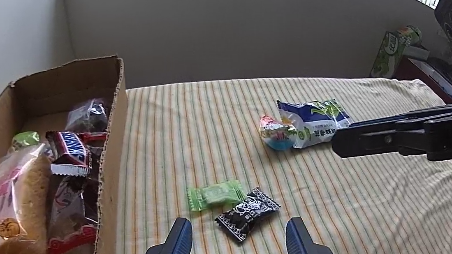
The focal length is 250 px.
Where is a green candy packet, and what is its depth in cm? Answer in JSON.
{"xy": [228, 192], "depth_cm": 21.4}
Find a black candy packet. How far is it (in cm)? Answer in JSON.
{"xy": [238, 222], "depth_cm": 19.2}
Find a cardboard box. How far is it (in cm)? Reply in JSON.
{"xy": [37, 103], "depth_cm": 24.3}
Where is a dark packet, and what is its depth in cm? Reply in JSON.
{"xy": [71, 155], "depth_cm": 14.7}
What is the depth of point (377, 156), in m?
0.27
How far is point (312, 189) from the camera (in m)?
0.23
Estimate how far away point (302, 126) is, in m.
0.27
